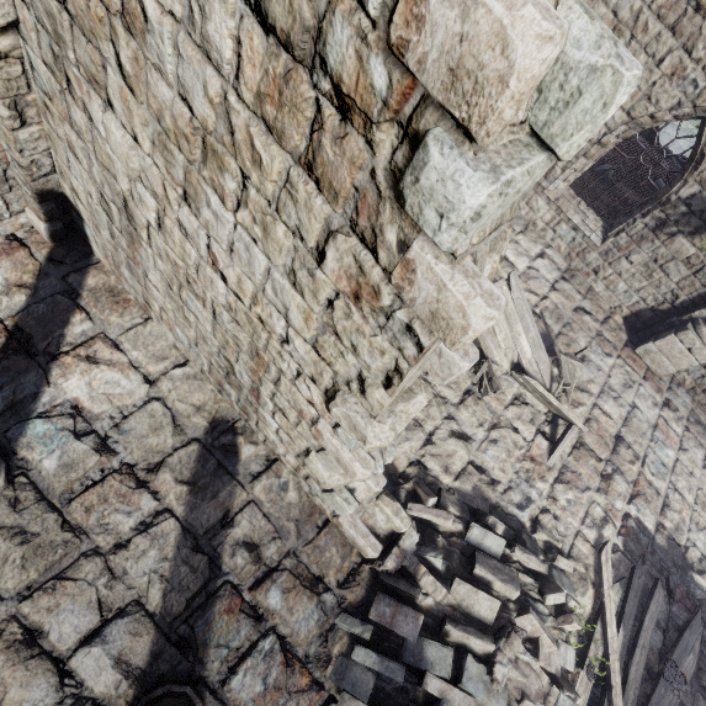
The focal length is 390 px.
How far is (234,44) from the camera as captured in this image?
205 cm

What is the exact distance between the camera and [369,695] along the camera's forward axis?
4945 mm

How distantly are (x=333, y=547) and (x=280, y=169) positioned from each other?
5.20 m

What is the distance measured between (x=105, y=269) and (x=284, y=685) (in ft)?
20.2

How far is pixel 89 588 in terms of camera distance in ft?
15.2

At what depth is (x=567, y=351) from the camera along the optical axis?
30.8 feet

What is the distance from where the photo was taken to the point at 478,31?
1210 millimetres

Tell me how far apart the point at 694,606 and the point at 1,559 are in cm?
1157

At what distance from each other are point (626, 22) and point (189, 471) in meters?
11.4

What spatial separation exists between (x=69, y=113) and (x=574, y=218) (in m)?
10.8

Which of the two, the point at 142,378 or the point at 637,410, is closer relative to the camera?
the point at 142,378

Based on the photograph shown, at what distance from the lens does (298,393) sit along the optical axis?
3954 millimetres

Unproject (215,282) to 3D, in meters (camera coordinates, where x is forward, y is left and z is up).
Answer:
(3.73, 1.28, 0.66)

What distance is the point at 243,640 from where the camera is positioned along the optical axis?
495 centimetres

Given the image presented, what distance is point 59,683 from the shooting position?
4.25m

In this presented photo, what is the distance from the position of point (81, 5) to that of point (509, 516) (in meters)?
8.29

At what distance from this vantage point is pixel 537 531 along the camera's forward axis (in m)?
6.96

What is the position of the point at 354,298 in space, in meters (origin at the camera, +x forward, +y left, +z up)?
(2.47, -0.01, 0.34)

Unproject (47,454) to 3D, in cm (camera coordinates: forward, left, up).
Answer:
(495, 373, -123)

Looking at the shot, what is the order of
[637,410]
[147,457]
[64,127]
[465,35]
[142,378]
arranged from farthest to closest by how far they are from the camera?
[637,410], [142,378], [147,457], [64,127], [465,35]

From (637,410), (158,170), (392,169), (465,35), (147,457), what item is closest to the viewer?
(465,35)

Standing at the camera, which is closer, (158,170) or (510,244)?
(158,170)

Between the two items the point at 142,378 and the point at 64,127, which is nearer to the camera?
the point at 64,127
